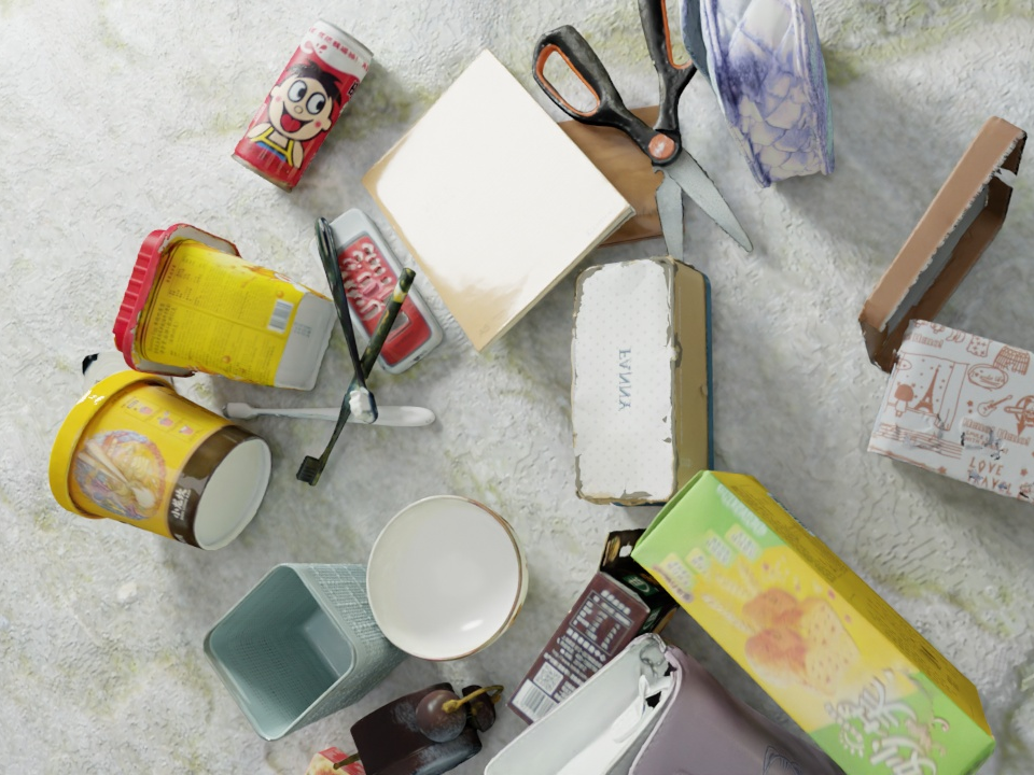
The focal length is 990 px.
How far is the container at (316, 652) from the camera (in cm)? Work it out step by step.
Opposite edges: (204, 652), (366, 572)
True size parallel to the image plane ≈ 12.8 cm
Apparent size = √((366 - 204)² + (652 - 572)²) = 181 px
Distance from the camera = focal length · true size / apparent size = 990 · 12.8 / 181 = 70.0 cm
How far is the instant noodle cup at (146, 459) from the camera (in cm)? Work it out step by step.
Opposite edges: (59, 429), (267, 486)
True size parallel to the image plane ≈ 16.4 cm
Apparent size = √((267 - 59)² + (486 - 429)²) = 216 px
Distance from the camera = focal length · true size / apparent size = 990 · 16.4 / 216 = 75.2 cm
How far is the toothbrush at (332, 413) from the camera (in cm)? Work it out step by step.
Opposite edges: (224, 412), (436, 417)
True size parallel to the image plane ≈ 16.7 cm
Apparent size = √((436 - 224)² + (417 - 412)²) = 212 px
Distance from the camera = focal length · true size / apparent size = 990 · 16.7 / 212 = 78.0 cm
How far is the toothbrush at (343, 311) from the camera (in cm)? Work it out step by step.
Opposite edges: (319, 217), (356, 380)
True size parallel to the image plane ≈ 12.7 cm
Apparent size = √((356 - 319)² + (380 - 217)²) = 167 px
Distance from the camera = focal length · true size / apparent size = 990 · 12.7 / 167 = 75.3 cm
